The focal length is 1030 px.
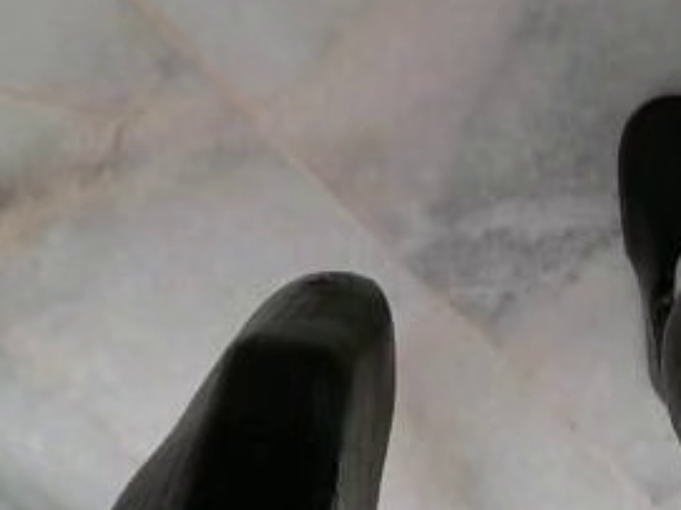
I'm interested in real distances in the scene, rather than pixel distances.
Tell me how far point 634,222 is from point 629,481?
169mm

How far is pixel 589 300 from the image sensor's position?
636 mm

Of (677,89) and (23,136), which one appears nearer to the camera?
(677,89)

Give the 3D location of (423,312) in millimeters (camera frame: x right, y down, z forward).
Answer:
(55, 37, 659)

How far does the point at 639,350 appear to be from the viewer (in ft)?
2.082

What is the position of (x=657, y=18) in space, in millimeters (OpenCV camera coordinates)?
(192, -144, 603)

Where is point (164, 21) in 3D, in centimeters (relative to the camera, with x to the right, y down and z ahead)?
(-11.0, -14.9, 66.7)

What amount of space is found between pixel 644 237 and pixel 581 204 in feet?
0.147

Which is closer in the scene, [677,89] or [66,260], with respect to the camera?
[677,89]

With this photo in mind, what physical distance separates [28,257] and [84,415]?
113mm

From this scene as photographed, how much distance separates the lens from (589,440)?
0.648m

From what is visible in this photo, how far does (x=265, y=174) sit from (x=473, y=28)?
0.162m

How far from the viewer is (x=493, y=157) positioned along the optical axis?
25.04 inches

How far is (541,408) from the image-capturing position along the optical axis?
25.65 inches

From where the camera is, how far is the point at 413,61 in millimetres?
637

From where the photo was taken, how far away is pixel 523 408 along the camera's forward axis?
2.146 feet

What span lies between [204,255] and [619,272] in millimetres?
268

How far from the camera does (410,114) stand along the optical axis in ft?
2.108

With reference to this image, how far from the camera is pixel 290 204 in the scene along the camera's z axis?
0.667 m

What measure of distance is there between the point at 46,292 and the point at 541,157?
34.2cm
